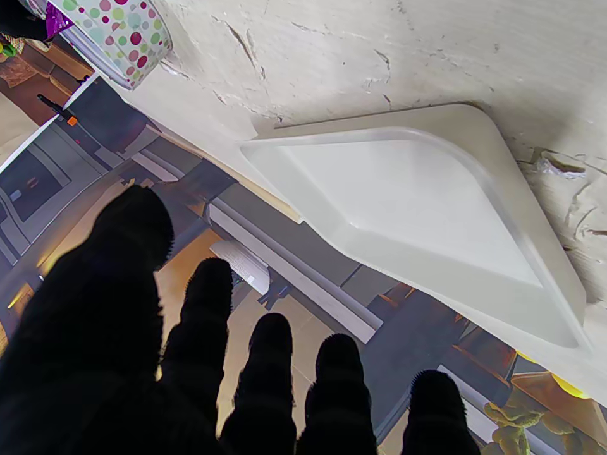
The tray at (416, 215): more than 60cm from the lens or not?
no
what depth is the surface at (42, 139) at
95.5cm
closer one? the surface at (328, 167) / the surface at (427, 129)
the surface at (427, 129)
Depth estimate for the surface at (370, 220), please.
41.3cm
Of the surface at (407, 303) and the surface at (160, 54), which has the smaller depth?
the surface at (160, 54)
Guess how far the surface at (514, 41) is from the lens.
15.6cm
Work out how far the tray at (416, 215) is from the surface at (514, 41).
18.6cm
